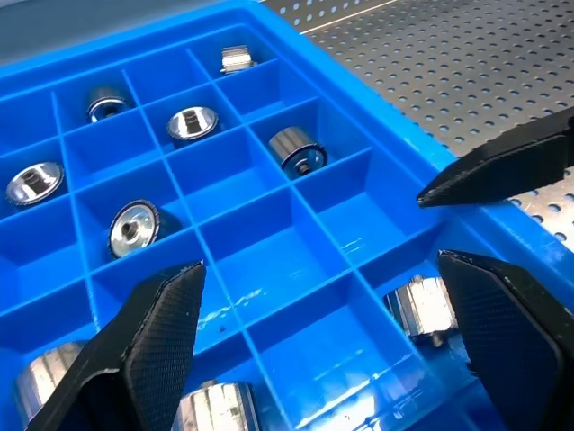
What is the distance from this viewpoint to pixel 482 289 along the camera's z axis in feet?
0.267

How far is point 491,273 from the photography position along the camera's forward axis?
7.9 centimetres

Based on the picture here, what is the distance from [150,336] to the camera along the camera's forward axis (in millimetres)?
68

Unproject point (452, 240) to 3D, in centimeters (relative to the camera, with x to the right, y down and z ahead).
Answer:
(7.4, 1.1, 15.7)

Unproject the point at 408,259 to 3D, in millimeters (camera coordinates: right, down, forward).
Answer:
(58, 21, 169)

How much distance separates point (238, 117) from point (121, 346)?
0.173 metres

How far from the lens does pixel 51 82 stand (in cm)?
23.4

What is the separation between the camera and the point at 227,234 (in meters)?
0.180

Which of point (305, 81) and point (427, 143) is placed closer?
point (427, 143)

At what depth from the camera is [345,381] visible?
0.498 feet

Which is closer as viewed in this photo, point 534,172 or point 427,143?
point 534,172

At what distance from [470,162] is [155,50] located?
0.225m

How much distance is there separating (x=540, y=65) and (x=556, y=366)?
337 millimetres

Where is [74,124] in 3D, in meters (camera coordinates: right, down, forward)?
(-0.150, -0.064, 0.247)

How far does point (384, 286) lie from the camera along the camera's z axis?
0.176 meters

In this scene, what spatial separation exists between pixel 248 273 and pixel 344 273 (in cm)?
5.9

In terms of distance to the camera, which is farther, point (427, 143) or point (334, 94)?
point (334, 94)

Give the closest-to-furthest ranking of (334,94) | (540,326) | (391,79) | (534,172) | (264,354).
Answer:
(540,326)
(534,172)
(264,354)
(334,94)
(391,79)

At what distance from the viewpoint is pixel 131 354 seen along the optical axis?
6.2cm

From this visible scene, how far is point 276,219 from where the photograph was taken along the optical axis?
19.1cm

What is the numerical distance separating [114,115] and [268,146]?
11.7 cm

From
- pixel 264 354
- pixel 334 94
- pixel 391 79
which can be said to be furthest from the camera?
pixel 391 79

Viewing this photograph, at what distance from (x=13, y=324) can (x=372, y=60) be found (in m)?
0.320
